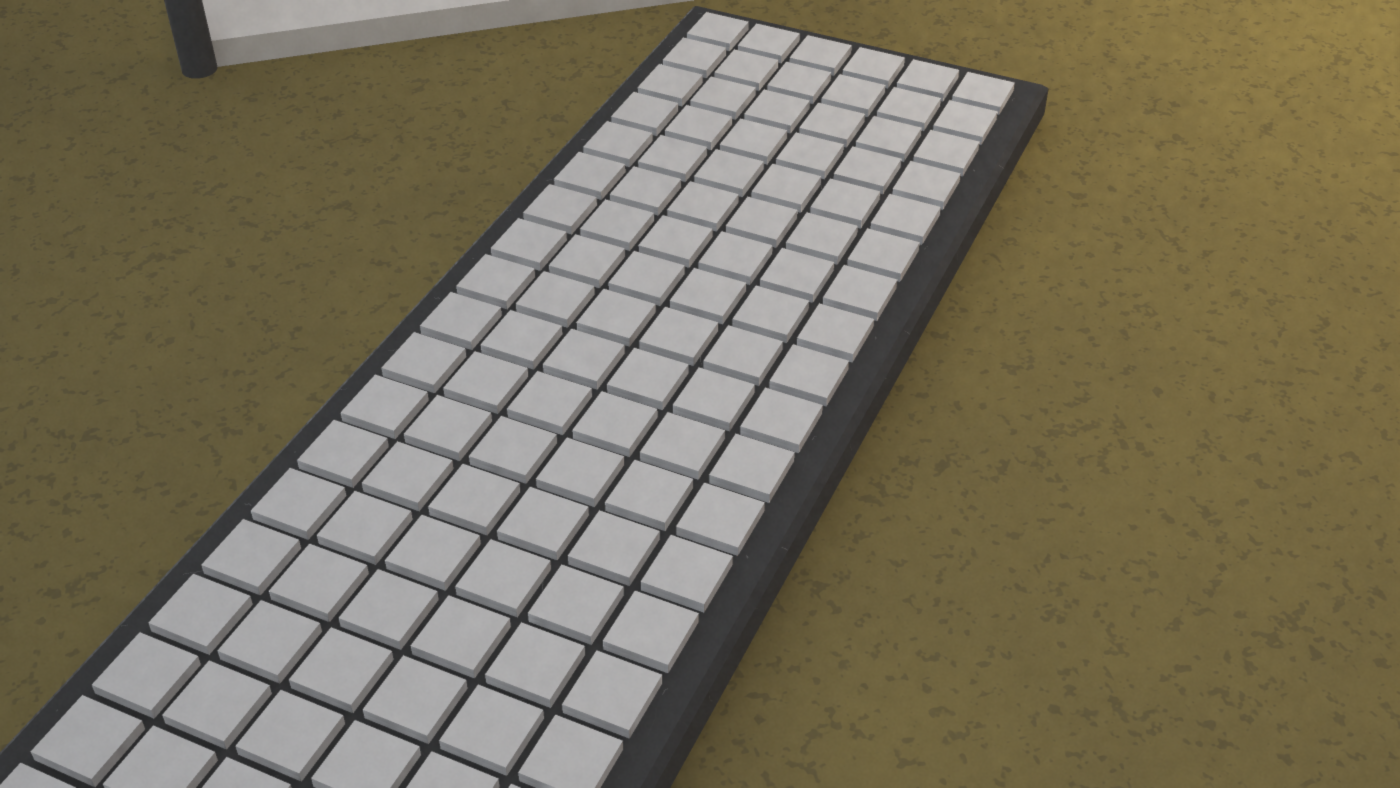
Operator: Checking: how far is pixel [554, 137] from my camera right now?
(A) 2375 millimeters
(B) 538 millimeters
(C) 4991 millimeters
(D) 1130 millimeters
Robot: B
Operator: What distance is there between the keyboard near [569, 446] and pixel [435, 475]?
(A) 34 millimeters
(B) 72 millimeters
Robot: A
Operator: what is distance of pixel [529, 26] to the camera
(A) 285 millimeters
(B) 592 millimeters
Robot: B
